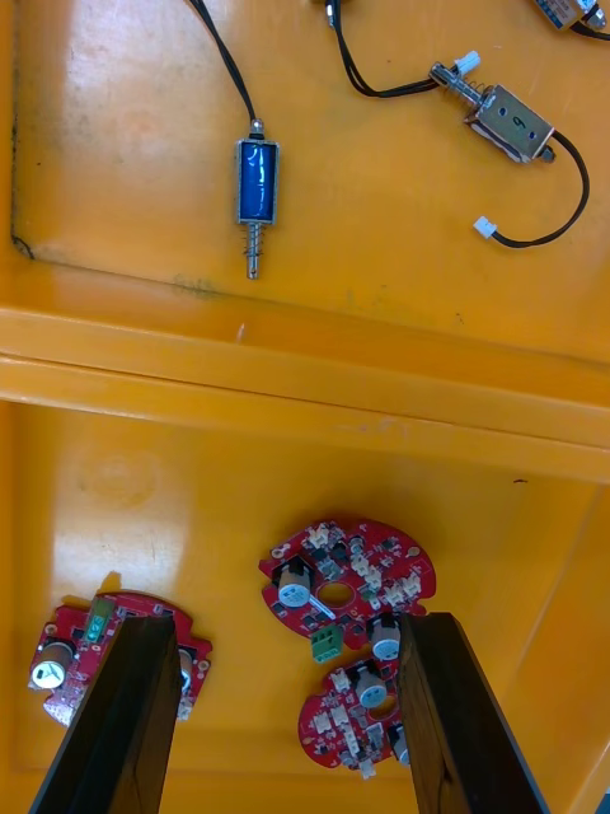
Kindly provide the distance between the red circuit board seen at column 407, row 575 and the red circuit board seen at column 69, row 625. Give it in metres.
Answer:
~0.181 m
